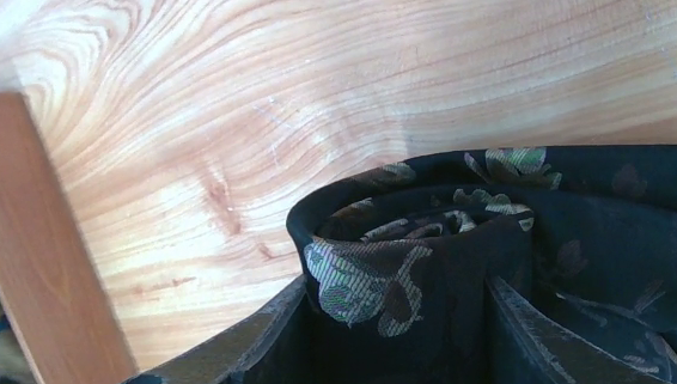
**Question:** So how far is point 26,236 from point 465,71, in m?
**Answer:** My estimate is 0.270 m.

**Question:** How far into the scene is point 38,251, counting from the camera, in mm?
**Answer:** About 317 mm.

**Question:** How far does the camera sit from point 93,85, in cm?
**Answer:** Depth: 28.6 cm.

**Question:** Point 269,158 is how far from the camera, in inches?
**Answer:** Somewhere near 8.9 in.

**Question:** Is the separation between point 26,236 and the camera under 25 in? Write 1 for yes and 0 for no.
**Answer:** 1

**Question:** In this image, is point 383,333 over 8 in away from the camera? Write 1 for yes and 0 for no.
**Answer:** 0

